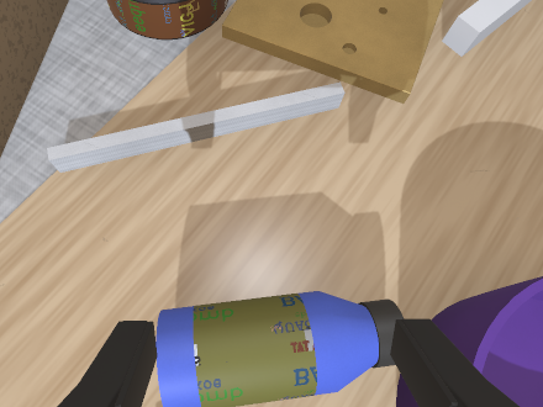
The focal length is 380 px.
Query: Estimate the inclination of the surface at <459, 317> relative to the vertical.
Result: around 1 degree
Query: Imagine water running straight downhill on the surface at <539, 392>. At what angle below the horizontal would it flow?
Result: around 0 degrees
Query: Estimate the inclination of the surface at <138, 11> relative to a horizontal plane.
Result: around 90 degrees
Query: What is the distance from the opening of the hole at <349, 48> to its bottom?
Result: around 0.004 m
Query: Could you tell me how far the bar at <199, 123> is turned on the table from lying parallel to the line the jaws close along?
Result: around 16 degrees
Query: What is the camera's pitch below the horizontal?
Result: around 66 degrees
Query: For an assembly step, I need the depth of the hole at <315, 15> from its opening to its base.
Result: around 0.008 m
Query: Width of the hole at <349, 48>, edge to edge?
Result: around 0.009 m
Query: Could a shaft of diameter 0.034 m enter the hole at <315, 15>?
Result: nope
